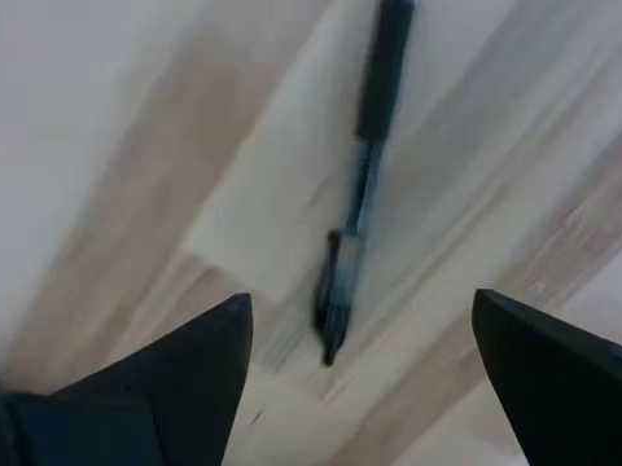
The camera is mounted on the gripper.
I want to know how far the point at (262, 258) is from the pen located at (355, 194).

The distance is about 4.2 cm.

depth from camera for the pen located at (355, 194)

It's 14.6 cm away.

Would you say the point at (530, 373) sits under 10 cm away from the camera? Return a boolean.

True

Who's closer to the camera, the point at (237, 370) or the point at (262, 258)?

I'd say the point at (237, 370).

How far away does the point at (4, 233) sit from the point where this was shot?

15.7 cm from the camera.

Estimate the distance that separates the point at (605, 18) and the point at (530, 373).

About 11.1 cm apart.

